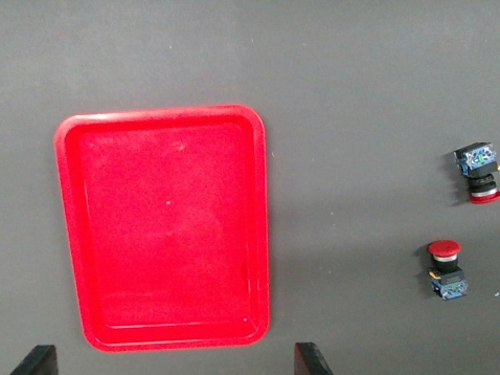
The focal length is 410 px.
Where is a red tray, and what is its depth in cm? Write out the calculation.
Position in the image: (163, 186)
Edge pixels: (158, 110), (171, 348)
Span in pixels = sqrt((171 - 158)^2 + (348 - 110)^2) = 238 px
True span: about 33.1 cm
Depth = focal length * true span / span in pixels = 410 * 33.1 / 238 = 57.0 cm
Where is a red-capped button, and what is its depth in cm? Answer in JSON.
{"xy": [445, 248], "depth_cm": 55.0}
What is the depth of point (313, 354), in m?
0.136
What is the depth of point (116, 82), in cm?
51.6
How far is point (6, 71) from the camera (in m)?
0.513
